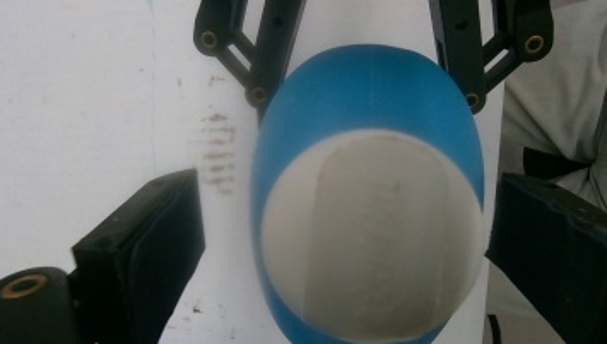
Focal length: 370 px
If you stretched a string from the white cap near 366,237 straight to the surface at 165,303, how long would it be, in cm?
7.6
am i right that the white cap near 366,237 is further from camera than the surface at 339,77
no
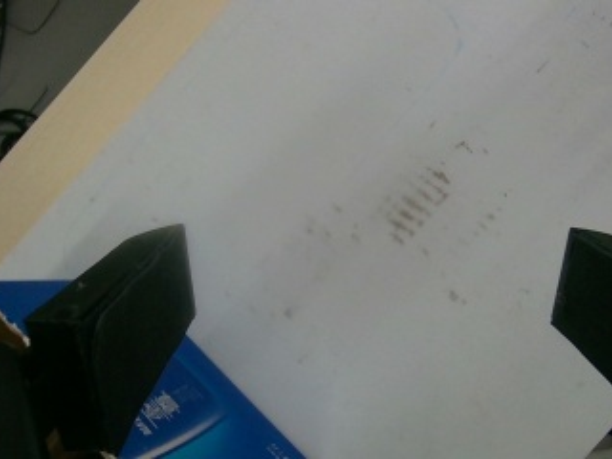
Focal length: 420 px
If you stretched a string from the surface at 551,136 straight to the blue box near 203,410, how long would it be, in cm?
35.6
am i right that the blue box near 203,410 is further from camera than the surface at 437,184
no
